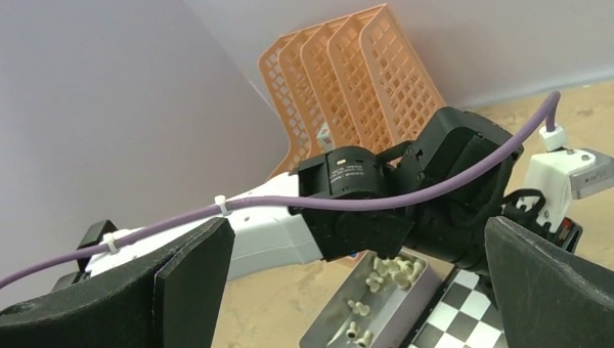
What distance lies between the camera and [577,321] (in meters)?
0.081

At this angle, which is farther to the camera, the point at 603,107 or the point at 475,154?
the point at 603,107

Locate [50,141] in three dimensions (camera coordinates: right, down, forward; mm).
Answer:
(-444, -56, 834)

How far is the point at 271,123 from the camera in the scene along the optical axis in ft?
3.835

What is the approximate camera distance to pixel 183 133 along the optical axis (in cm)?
100.2

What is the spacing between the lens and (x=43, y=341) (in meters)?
0.066

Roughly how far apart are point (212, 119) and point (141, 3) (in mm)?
274

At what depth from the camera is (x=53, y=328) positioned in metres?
0.068

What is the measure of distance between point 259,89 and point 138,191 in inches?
15.35

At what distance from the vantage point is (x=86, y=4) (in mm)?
901

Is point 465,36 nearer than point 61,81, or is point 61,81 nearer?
point 465,36

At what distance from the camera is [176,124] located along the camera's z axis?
99.6cm

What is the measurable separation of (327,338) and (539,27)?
0.578 m

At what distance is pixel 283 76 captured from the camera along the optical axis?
89.0 cm

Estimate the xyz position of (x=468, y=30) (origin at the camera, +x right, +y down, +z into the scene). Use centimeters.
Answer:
(27.6, -24.6, 73.4)

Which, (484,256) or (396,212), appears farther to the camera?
(484,256)

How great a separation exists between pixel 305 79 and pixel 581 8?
502 mm

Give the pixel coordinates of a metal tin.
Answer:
(377, 321)
